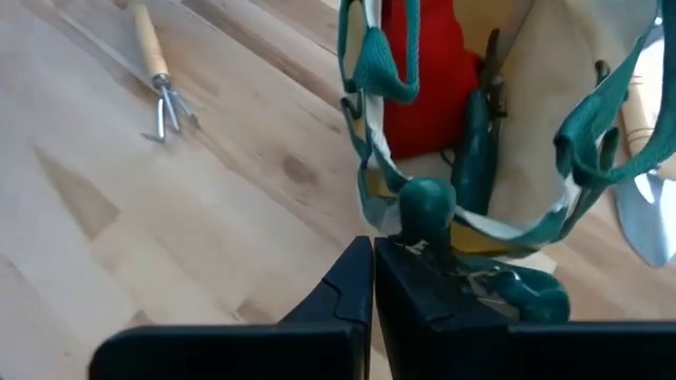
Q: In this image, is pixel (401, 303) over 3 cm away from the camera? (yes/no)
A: yes
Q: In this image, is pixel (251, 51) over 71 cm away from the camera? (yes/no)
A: no
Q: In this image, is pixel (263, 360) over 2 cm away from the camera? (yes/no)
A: yes
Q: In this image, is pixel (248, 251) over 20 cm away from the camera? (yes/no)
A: yes
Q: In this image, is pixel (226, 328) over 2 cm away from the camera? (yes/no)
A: yes
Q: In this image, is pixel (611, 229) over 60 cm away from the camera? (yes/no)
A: no
